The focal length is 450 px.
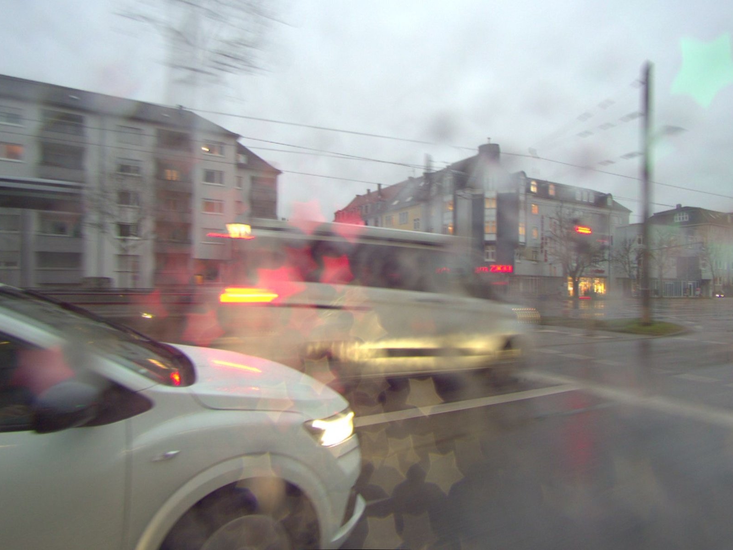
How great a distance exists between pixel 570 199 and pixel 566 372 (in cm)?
6818

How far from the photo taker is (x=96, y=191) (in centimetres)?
3709

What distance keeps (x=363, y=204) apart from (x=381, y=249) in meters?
0.63

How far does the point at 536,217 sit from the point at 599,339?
57350 millimetres

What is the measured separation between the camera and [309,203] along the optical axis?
4990 mm

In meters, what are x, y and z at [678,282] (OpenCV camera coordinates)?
(51.52, 1.13, 75.11)

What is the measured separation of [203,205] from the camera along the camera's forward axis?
41.9 m

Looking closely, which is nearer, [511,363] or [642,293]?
[511,363]

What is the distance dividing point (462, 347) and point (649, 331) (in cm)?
1068

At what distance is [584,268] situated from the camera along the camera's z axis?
13317 mm

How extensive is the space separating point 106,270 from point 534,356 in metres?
39.2

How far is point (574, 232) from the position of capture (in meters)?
13.4

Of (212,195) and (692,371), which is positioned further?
(212,195)

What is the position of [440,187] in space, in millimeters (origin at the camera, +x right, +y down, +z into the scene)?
(10264, -11585, 62693)

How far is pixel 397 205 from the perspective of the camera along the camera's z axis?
73917mm

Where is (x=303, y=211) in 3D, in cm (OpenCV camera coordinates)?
(-70, -69, 506)

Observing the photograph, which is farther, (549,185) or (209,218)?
(549,185)

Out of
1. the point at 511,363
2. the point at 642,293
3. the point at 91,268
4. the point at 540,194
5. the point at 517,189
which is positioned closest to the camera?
the point at 511,363

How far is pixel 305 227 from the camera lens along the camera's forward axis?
16.3 feet

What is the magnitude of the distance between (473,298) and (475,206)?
5577 centimetres

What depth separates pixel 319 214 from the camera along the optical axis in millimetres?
5024

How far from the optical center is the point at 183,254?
41624mm

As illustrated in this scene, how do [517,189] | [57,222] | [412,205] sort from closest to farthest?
[57,222] → [517,189] → [412,205]
